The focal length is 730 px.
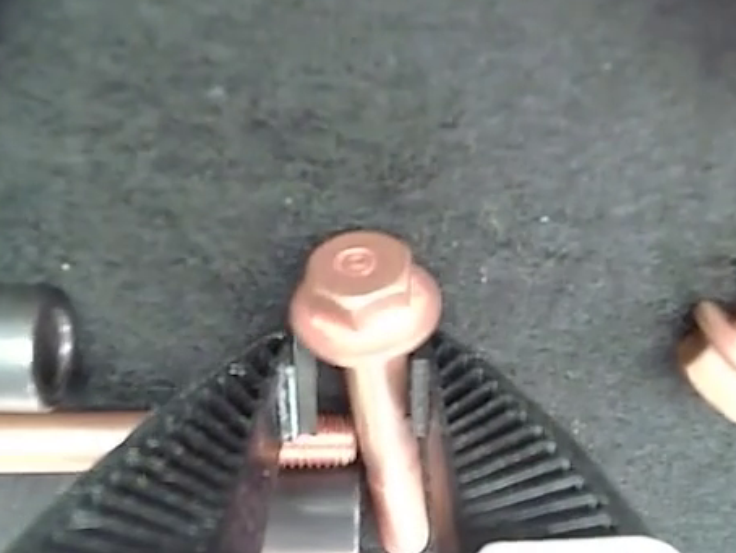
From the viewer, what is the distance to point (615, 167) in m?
0.108

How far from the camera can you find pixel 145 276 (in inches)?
4.95

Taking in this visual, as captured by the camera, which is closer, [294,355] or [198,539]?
[198,539]

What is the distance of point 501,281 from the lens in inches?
4.73

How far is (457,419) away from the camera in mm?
104

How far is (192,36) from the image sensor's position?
4.06 inches

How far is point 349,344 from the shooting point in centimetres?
10.8

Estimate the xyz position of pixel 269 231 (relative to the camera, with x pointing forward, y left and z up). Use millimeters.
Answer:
(119, 16, 7)

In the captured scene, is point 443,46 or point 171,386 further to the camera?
point 171,386

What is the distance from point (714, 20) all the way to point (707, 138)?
0.017 meters

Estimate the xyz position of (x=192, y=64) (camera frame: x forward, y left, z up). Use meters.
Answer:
(0.105, 0.025, 0.031)

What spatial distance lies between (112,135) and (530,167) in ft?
0.210

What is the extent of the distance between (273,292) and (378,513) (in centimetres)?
5.1

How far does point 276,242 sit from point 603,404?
0.212 ft

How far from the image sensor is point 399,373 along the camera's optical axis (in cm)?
11.7

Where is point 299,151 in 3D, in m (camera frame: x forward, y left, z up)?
(0.111, 0.011, 0.019)

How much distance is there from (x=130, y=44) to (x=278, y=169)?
0.089ft

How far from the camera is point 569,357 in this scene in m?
0.126

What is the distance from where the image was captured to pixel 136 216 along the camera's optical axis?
120 mm

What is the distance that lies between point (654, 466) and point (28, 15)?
0.422 ft

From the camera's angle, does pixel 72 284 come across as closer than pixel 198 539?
No
